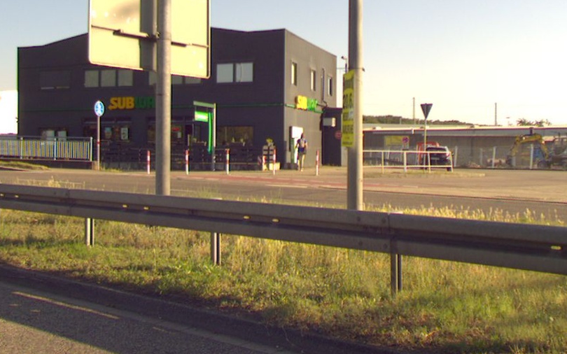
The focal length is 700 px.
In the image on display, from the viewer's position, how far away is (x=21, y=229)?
10105 millimetres

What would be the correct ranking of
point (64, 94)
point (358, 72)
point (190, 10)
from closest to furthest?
point (358, 72) < point (190, 10) < point (64, 94)

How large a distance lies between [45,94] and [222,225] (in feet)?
128

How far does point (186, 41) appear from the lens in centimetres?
1114

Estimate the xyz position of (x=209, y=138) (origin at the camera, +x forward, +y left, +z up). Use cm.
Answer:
(3480, 373, 191)

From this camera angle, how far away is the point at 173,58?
10.9m

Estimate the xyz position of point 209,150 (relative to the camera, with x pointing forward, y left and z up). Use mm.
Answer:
(34870, 3751, 1286)

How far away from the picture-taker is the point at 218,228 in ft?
20.8

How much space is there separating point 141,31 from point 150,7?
0.42m

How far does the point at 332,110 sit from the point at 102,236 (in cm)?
3520

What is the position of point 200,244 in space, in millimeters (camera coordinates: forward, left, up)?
(8558, 1020, -801)

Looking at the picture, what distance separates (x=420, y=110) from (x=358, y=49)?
25.3 meters

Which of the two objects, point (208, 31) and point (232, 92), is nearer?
point (208, 31)

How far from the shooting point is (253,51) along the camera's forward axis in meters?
37.6

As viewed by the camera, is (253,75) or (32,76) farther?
(32,76)

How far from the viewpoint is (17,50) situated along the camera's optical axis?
42718 mm

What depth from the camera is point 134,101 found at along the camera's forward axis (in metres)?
40.1

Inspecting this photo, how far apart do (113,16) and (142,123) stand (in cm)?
3087

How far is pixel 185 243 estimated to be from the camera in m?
8.71

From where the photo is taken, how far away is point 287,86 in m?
37.3

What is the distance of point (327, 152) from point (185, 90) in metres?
10.2

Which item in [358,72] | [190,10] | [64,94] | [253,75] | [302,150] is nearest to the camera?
[358,72]

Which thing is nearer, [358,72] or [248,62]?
[358,72]
